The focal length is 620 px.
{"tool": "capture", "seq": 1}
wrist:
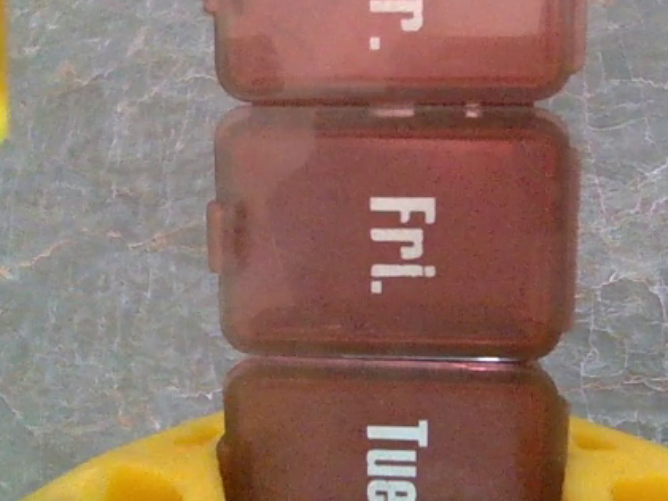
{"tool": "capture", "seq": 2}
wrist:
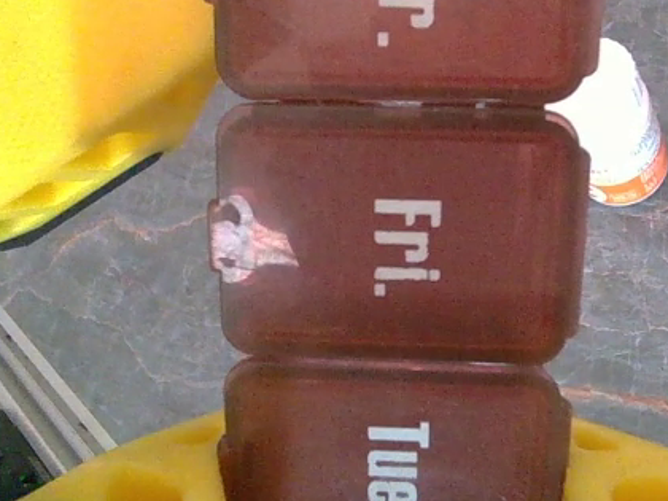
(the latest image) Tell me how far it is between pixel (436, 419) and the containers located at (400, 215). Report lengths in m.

approx. 0.024 meters

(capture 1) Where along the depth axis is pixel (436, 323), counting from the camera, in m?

approx. 0.068 meters

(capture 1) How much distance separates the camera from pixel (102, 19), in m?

approx. 0.452 meters

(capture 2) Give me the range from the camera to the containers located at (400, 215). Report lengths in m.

approx. 0.067 meters

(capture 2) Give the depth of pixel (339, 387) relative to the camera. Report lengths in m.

approx. 0.072 meters

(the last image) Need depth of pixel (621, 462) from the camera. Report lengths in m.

approx. 0.072 meters

